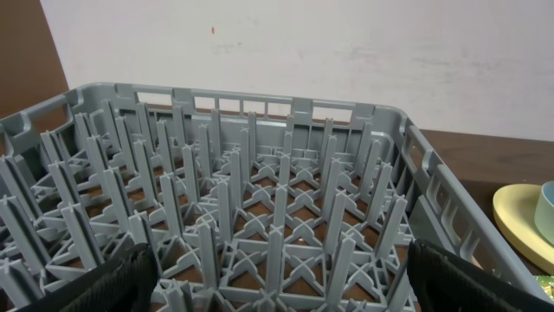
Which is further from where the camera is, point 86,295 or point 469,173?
point 469,173

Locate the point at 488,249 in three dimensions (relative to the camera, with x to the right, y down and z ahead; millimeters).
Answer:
(154, 68, 204)

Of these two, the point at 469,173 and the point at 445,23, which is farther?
the point at 445,23

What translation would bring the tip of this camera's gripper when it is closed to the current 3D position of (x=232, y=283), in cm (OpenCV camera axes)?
(-4.3, 8.5, 16.6)

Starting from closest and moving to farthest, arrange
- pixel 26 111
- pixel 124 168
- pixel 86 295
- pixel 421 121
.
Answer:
pixel 86 295, pixel 26 111, pixel 124 168, pixel 421 121

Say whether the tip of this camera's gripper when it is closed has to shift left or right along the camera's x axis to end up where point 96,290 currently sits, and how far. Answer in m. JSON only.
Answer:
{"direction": "left", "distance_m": 0.044}

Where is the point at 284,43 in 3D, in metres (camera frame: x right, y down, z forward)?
(0.010, -0.221, 0.549)

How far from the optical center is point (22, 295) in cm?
17.9

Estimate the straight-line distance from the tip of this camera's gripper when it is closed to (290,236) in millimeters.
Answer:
214

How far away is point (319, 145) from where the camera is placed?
0.464 meters

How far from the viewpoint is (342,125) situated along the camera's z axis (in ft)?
1.463

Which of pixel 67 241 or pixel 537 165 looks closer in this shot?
pixel 67 241

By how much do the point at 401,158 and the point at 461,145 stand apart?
24.9 centimetres

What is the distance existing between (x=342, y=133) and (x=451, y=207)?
0.716ft

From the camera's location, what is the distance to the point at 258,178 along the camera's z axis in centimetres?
40.0

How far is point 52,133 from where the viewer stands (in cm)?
35.8

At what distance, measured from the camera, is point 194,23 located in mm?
551

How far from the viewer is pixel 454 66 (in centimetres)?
53.5

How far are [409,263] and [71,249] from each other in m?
0.312

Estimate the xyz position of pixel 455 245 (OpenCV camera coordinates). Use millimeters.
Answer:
(154, 78, 243)

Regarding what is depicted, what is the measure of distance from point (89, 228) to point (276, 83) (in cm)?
44.2

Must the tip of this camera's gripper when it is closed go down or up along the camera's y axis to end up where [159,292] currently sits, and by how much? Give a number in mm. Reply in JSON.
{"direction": "down", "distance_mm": 83}

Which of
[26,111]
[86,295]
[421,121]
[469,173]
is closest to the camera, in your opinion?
[86,295]

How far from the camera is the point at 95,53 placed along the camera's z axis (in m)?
0.601

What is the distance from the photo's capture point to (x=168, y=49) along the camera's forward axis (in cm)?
58.0

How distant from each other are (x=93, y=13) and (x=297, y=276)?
638 millimetres
